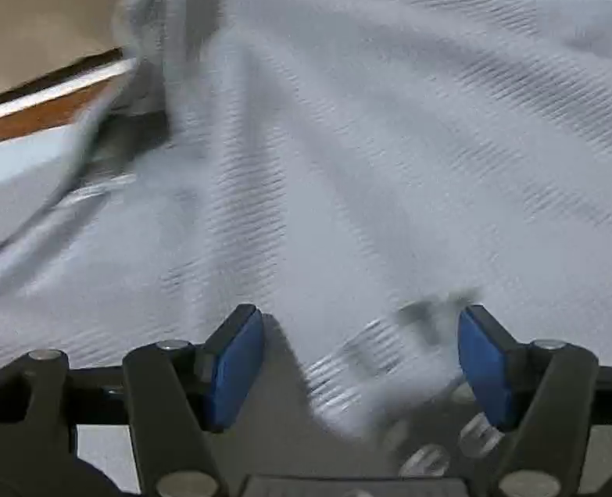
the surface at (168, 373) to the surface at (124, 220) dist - 11.2 cm
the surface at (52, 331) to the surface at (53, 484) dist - 11.0 cm
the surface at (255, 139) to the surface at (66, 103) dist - 10.3 cm
